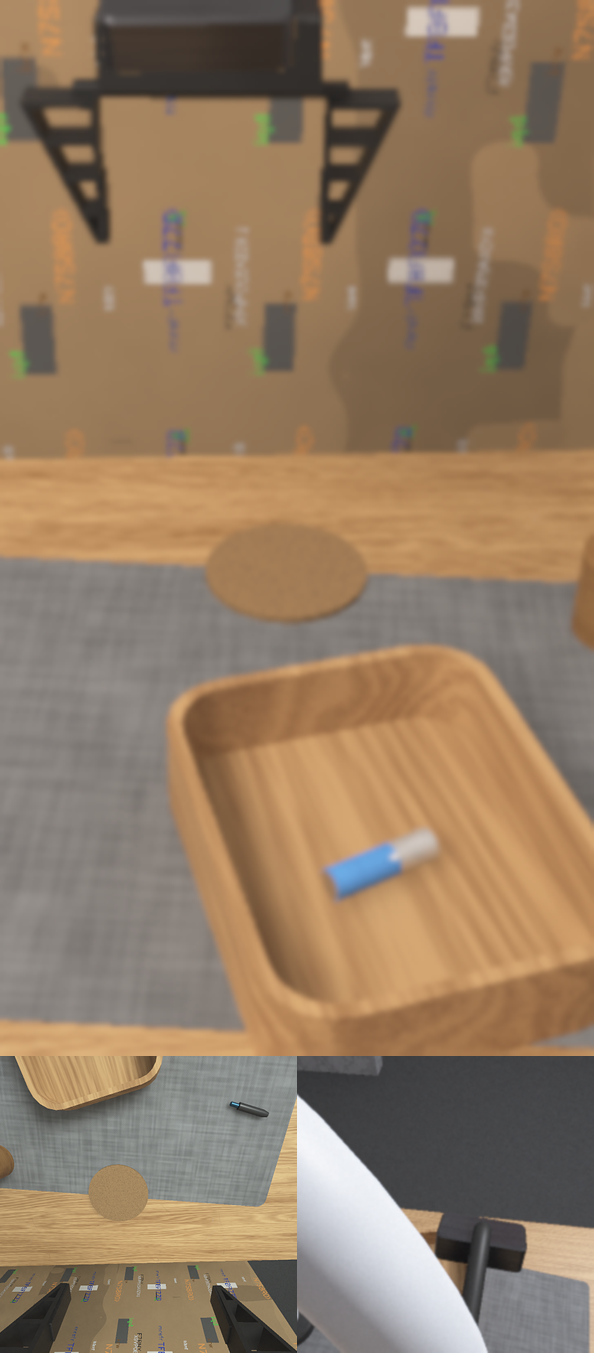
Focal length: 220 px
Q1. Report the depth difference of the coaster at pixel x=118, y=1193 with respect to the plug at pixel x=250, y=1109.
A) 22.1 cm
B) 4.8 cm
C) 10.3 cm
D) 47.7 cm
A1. B

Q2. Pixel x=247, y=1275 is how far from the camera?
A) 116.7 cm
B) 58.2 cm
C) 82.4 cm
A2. B

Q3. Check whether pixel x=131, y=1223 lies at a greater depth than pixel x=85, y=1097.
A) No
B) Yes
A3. B

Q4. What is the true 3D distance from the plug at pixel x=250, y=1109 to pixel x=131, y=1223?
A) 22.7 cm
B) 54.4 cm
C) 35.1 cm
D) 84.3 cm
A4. A

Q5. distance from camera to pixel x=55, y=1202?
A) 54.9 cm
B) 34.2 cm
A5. B

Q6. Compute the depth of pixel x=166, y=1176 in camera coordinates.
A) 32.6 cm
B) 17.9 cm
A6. A

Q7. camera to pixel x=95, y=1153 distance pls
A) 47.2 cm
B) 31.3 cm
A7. B

